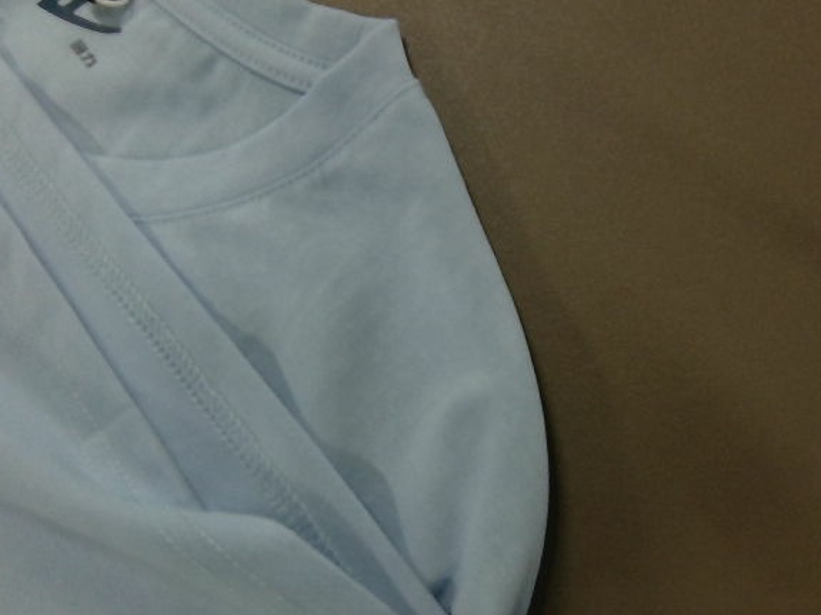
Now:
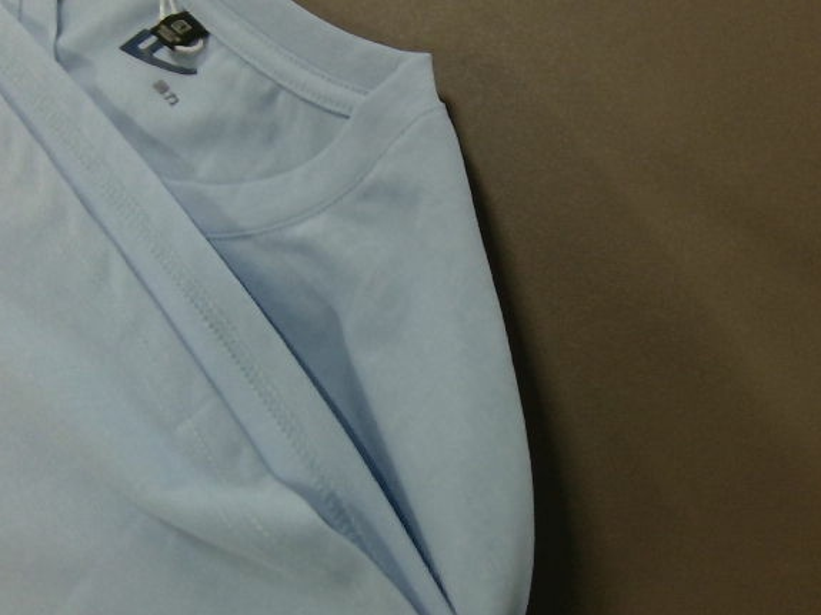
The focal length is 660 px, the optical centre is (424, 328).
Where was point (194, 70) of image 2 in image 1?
[118, 29]
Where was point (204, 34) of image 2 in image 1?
out of view
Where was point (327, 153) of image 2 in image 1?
[269, 128]
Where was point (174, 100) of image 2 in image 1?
[92, 61]
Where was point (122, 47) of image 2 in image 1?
[39, 3]
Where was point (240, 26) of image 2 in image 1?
out of view
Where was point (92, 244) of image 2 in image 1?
out of view
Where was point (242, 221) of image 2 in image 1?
[167, 203]
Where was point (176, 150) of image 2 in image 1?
[95, 120]
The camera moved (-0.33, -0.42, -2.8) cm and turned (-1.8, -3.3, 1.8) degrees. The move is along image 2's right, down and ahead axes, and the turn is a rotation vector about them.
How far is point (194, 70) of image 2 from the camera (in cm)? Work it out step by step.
In image 1: (118, 29)
Lens distortion: small
With the camera's turn undone = (118, 29) rotated by (1.8, 3.3, -1.8) degrees = (150, 21)
Parallax in y = 21 - 70 = -49 px
Pixels from centre = 21 - 328 = -307 px
Depth = (focal length × move down - pixels from centre × move ahead) / parallax = (660 × (-0.42) - (-307) × (-2.8)) / (-49) = (-277.2 - 859.6) / (-49) = -1136.8 / (-49) = 23.2 cm
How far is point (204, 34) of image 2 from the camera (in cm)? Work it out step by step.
In image 1: out of view, so can't triangulate
Depth by eye ≈ 23.4 cm
